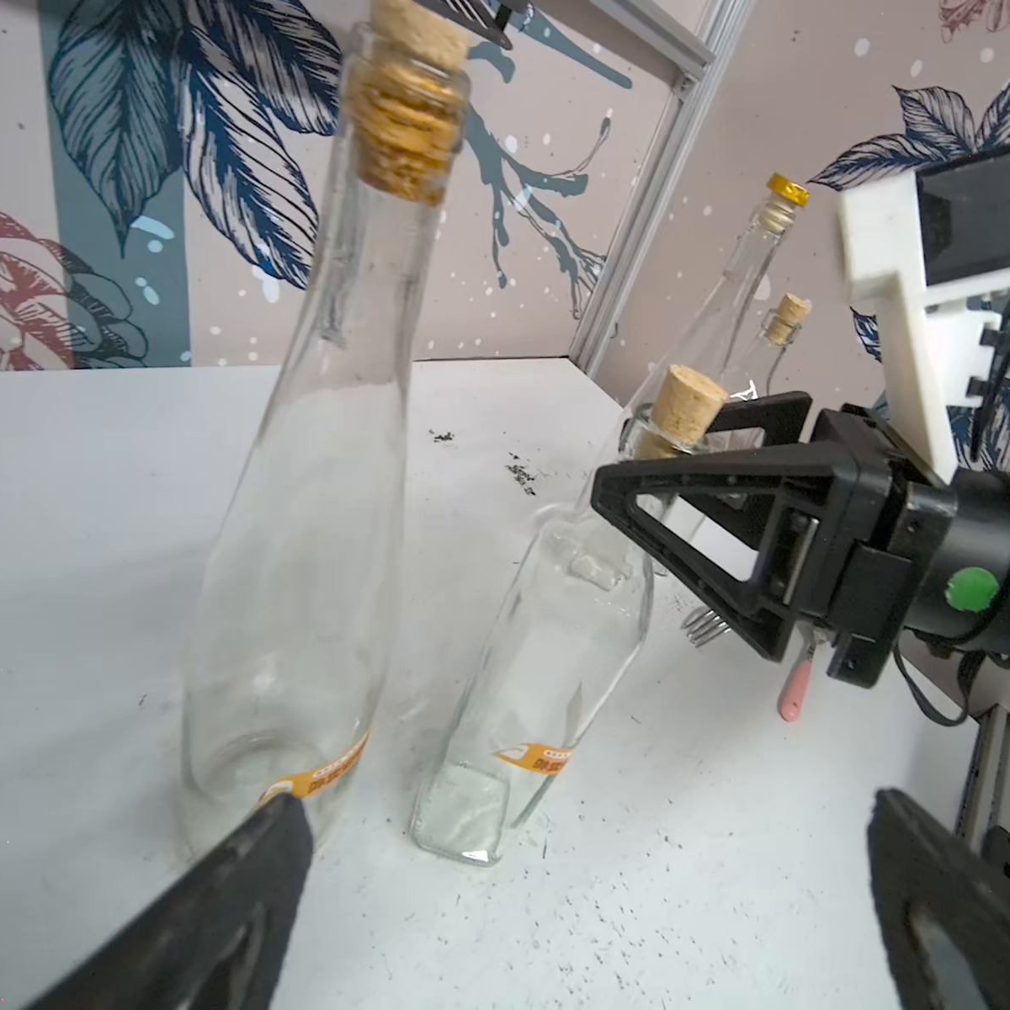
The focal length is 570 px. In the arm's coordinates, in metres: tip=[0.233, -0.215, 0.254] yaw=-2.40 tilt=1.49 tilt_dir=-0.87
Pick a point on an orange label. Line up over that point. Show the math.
Orange label: at (535, 762)
Going straight down, the gripper lands: below the image
Gap right in the image: about 0.033 m
Gap up in the image: about 0.101 m
Image right, in the arm's axes = (cos(yaw), sin(yaw)) = (cos(-2.40), sin(-2.40)) = (-0.737, -0.675)
Image up, in the arm's axes = (-sin(yaw), cos(yaw)) = (0.675, -0.737)
Move = gap right * image right + gap up * image up = 0.033 * (-0.737, -0.675) + 0.101 * (0.675, -0.737) = (0.044, -0.097) m
Target = tip + move = (0.233, -0.215) + (0.044, -0.097) = (0.277, -0.312) m
Length of the move = sqrt(0.044^2 + (-0.097)^2) = 0.107 m
Lined up before moving (within 0.02 m)? 0.107 >= 0.02, so no
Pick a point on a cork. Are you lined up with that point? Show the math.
Cork: at (683, 411)
Going straight down, the gripper lands: below the image
Gap right in the image: about 0.025 m
Gap up in the image: about 0.119 m
Image right, in the arm's axes = (cos(yaw), sin(yaw)) = (cos(-2.40), sin(-2.40)) = (-0.737, -0.675)
Image up, in the arm's axes = (-sin(yaw), cos(yaw)) = (0.675, -0.737)
Move = gap right * image right + gap up * image up = 0.025 * (-0.737, -0.675) + 0.119 * (0.675, -0.737) = (0.062, -0.105) m
Target = tip + move = (0.233, -0.215) + (0.062, -0.105) = (0.295, -0.320) m
Length of the move = sqrt(0.062^2 + (-0.105)^2) = 0.122 m
Lined up (within 0.02 m)? 0.122 >= 0.02, so no
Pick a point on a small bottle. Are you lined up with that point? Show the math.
Small bottle: at (541, 664)
Going straight down, the gripper lands: below the image
Gap right in the image: about 0.015 m
Gap up in the image: about 0.103 m
Image right, in the arm's axes = (cos(yaw), sin(yaw)) = (cos(-2.40), sin(-2.40)) = (-0.737, -0.675)
Image up, in the arm's axes = (-sin(yaw), cos(yaw)) = (0.675, -0.737)
Move = gap right * image right + gap up * image up = 0.015 * (-0.737, -0.675) + 0.103 * (0.675, -0.737) = (0.058, -0.086) m
Target = tip + move = (0.233, -0.215) + (0.058, -0.086) = (0.291, -0.301) m
Length of the move = sqrt(0.058^2 + (-0.086)^2) = 0.104 m
Lined up (within 0.02 m)? 0.104 >= 0.02, so no
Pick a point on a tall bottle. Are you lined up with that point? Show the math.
Tall bottle: at (305, 525)
Going straight down, the gripper lands: below the image
Gap right in the image: about -0.074 m
Gap up in the image: about 0.085 m
Image right, in the arm's axes = (cos(yaw), sin(yaw)) = (cos(-2.40), sin(-2.40)) = (-0.737, -0.675)
Image up, in the arm's axes = (-sin(yaw), cos(yaw)) = (0.675, -0.737)
Move = gap right * image right + gap up * image up = -0.074 * (-0.737, -0.675) + 0.085 * (0.675, -0.737) = (0.112, -0.013) m
Target = tip + move = (0.233, -0.215) + (0.112, -0.013) = (0.345, -0.228) m
Length of the move = sqrt(0.112^2 + (-0.013)^2) = 0.113 m
Lined up (within 0.02 m)? 0.113 >= 0.02, so no
